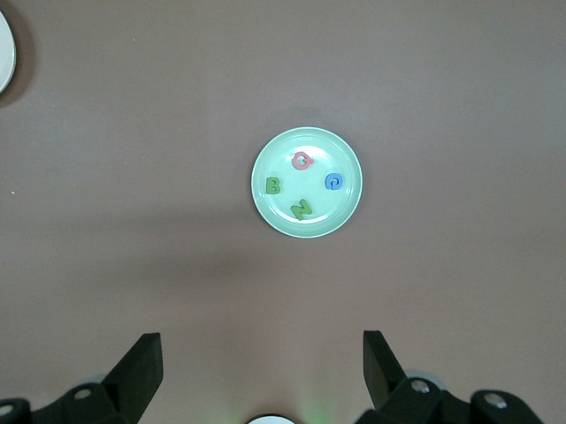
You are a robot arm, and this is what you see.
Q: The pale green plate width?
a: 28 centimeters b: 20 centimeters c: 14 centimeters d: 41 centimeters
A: b
